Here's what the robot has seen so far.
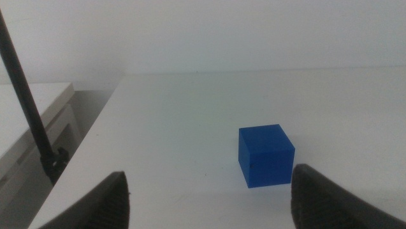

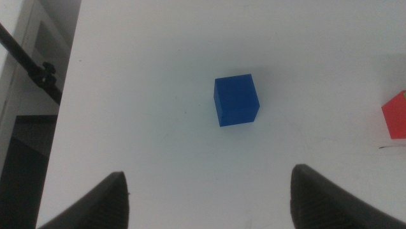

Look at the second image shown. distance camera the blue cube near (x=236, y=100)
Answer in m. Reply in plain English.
From the look of it, the blue cube near (x=236, y=100) is 0.364 metres from the camera.
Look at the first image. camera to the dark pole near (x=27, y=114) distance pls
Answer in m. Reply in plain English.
The depth of the dark pole near (x=27, y=114) is 0.445 metres.
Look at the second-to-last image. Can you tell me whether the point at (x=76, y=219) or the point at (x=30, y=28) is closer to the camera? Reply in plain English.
Measured from the camera, the closer of the point at (x=76, y=219) and the point at (x=30, y=28) is the point at (x=76, y=219).
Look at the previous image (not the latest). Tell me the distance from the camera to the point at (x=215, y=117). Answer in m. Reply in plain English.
Seen from the camera, the point at (x=215, y=117) lies at a depth of 0.475 metres.
